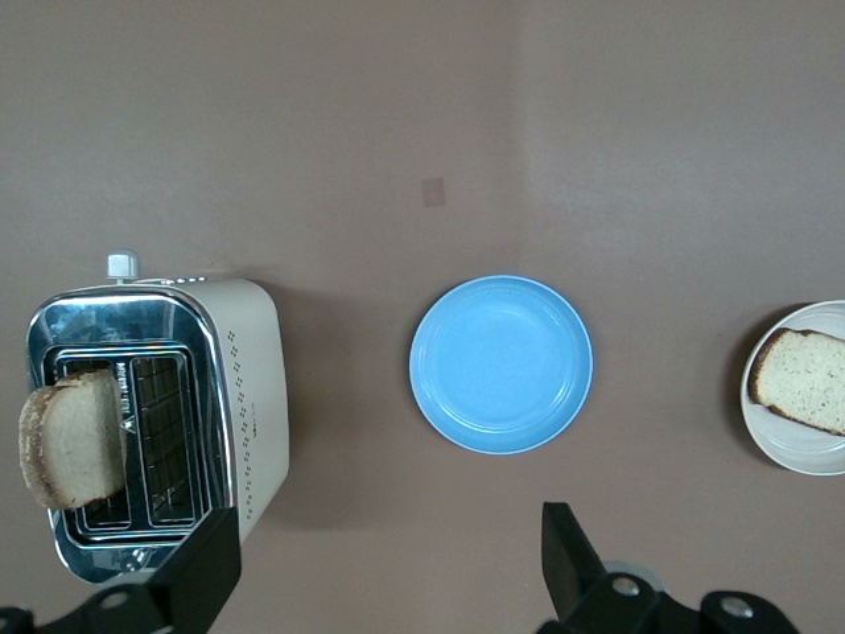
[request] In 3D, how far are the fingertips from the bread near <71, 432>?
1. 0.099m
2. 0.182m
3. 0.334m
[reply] 3
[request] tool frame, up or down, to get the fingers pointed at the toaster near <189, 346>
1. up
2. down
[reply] 1
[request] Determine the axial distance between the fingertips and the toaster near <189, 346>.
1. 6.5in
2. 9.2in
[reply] 2
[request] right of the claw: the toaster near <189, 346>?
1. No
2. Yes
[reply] 1
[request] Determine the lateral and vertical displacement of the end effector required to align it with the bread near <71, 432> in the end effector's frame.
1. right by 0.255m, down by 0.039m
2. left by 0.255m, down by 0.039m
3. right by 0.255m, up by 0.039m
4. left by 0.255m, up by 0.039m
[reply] 2
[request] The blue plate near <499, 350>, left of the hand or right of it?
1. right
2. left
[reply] 1
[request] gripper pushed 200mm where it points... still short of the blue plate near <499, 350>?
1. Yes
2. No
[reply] 1
